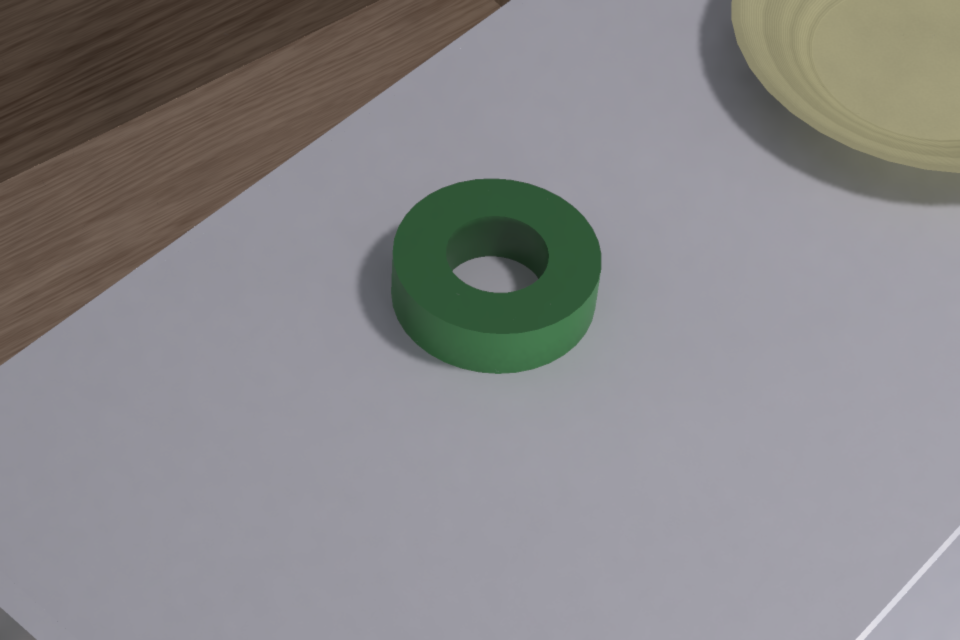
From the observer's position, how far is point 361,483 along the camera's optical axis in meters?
0.612

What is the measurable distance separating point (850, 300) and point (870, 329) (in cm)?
1.3

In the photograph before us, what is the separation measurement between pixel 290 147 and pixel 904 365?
71.5 cm

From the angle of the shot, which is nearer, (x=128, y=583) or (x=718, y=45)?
(x=128, y=583)

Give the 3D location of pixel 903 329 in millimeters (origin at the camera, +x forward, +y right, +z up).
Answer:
(662, 134, -3)

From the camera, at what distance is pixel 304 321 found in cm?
65.1

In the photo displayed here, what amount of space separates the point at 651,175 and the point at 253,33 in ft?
6.661

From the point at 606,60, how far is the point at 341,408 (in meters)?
0.181

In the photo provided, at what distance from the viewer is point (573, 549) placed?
601 mm

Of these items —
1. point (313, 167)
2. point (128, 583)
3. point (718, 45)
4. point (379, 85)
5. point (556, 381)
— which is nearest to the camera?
point (128, 583)

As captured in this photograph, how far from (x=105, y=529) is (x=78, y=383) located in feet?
0.179

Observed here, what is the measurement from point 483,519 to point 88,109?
80.57 inches

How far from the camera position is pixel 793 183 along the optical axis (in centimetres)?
70.2

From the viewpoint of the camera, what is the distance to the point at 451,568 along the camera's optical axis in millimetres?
595

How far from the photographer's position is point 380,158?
2.292ft

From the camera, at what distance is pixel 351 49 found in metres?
1.372

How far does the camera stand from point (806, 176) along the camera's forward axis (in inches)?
27.73

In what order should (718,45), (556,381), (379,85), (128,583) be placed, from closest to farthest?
(128,583)
(556,381)
(718,45)
(379,85)

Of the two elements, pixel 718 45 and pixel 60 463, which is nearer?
pixel 60 463

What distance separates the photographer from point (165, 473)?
610 mm

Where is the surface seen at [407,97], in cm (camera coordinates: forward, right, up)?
(71.8, -2.5, 7.6)

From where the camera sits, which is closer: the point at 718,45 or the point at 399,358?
the point at 399,358

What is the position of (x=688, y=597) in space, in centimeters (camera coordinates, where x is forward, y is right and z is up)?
(59.3, 5.9, -7.9)
